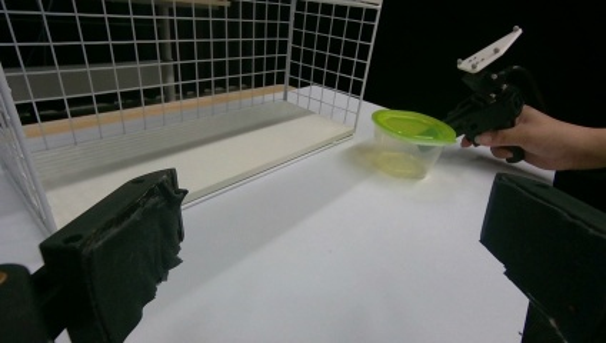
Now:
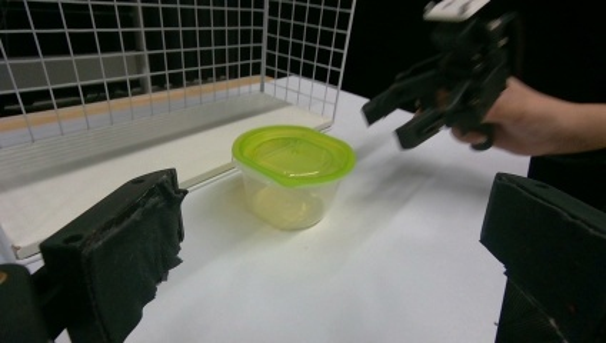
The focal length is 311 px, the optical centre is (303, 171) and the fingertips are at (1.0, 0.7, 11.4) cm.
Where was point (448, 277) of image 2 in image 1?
[465, 283]
